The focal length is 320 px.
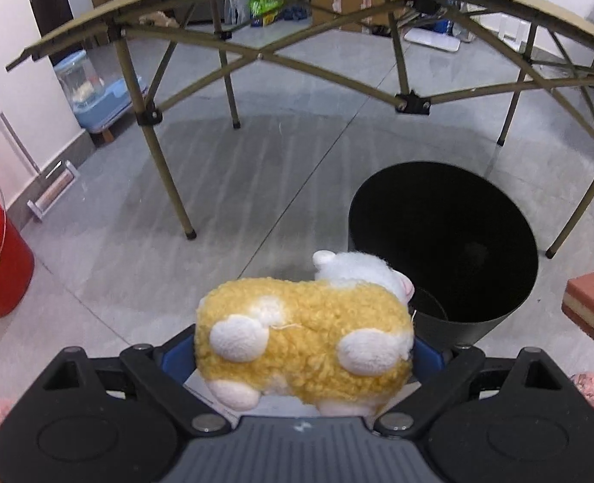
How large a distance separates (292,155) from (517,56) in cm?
62.2

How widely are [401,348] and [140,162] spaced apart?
3.217 feet

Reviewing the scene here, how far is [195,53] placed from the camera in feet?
4.926

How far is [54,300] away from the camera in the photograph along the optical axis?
2.007 ft

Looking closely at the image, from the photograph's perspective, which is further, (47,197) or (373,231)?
(47,197)

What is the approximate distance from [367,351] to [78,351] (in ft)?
0.325

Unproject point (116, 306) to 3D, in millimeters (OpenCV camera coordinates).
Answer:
(-383, 135, 595)

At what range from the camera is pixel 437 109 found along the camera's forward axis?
963mm

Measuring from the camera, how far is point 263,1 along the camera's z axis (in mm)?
1604

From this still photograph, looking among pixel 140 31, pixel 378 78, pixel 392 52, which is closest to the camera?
pixel 140 31

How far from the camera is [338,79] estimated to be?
0.375 metres

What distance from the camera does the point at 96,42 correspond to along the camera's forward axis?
2259mm

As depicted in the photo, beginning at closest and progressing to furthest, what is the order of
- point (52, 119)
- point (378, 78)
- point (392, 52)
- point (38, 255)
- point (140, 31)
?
point (140, 31) → point (38, 255) → point (52, 119) → point (378, 78) → point (392, 52)

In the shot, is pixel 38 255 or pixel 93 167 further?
pixel 93 167

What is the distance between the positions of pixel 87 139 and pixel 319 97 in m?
0.834

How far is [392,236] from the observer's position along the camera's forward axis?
47.0 centimetres

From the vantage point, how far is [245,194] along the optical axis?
0.759 meters

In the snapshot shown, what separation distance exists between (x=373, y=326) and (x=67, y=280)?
0.802m

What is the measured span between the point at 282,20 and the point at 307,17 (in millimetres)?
169

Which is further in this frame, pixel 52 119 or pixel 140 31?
pixel 52 119

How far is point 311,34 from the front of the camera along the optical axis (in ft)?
1.111

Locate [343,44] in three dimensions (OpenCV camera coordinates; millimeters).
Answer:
(228, -1003, 1405)

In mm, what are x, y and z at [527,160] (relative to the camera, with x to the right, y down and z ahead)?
(720, -261, 796)
